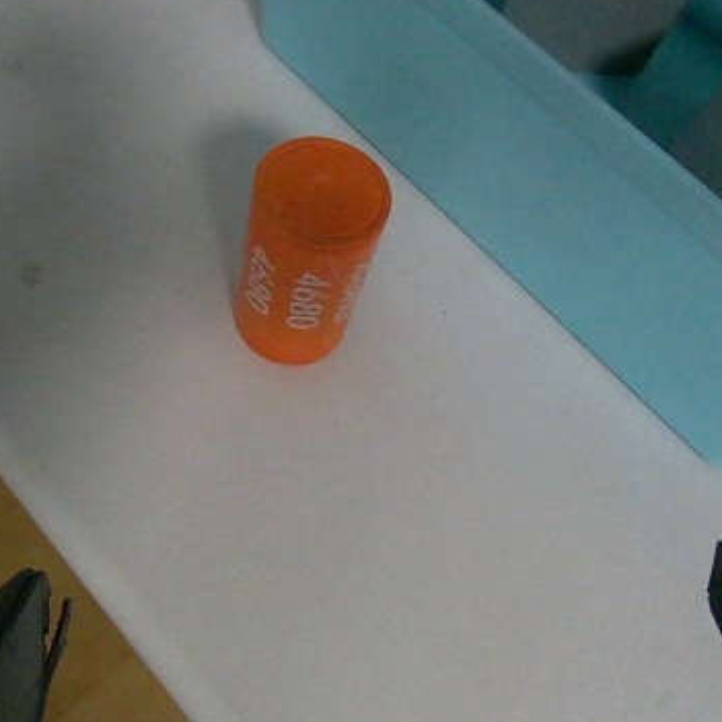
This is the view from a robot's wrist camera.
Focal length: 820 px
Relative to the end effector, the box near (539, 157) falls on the right.
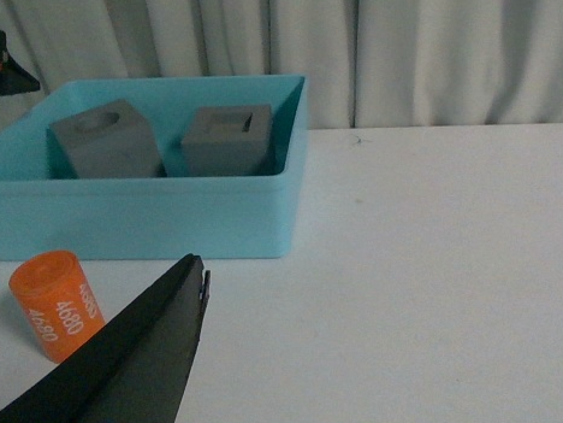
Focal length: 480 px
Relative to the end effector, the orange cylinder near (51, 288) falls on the left.
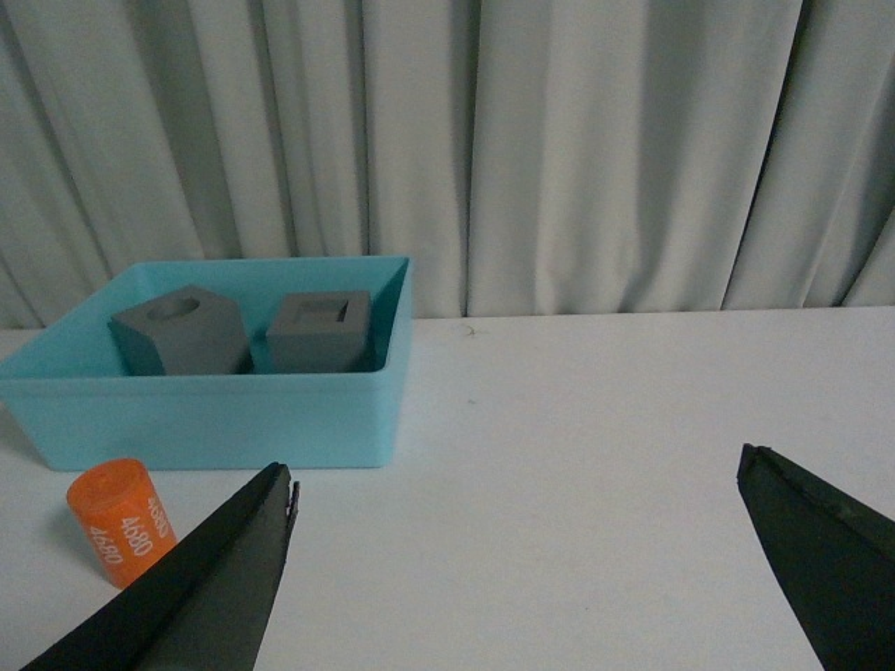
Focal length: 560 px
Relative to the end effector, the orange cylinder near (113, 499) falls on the left.
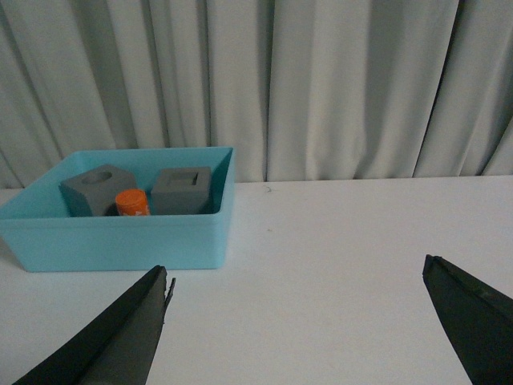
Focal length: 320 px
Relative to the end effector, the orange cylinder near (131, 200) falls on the left.
